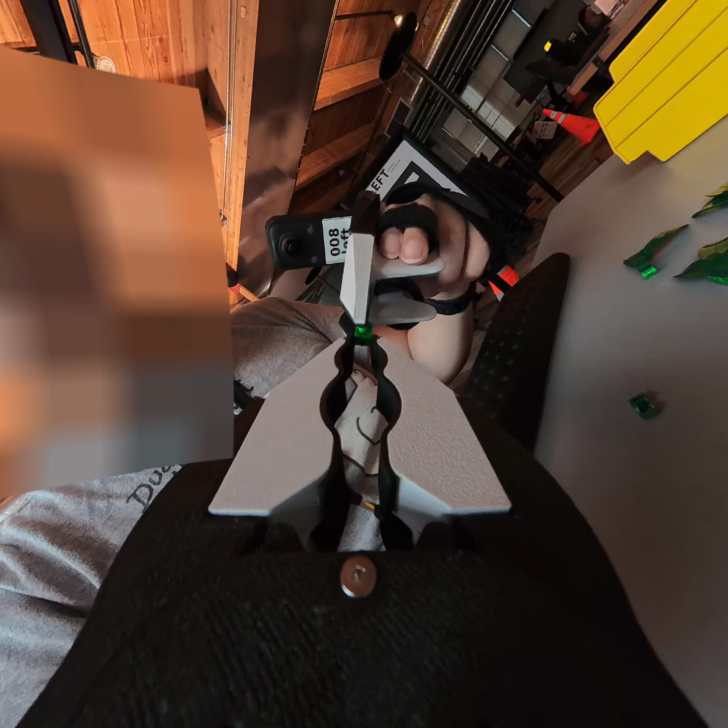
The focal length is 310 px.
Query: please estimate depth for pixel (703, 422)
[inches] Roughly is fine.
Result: about 6 in
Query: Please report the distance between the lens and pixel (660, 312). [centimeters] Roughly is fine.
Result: about 21 cm
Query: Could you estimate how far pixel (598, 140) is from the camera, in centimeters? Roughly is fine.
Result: about 364 cm
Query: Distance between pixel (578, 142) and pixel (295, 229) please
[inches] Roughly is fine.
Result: about 231 in
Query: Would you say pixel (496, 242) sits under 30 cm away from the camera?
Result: yep
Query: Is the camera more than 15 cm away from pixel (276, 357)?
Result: yep
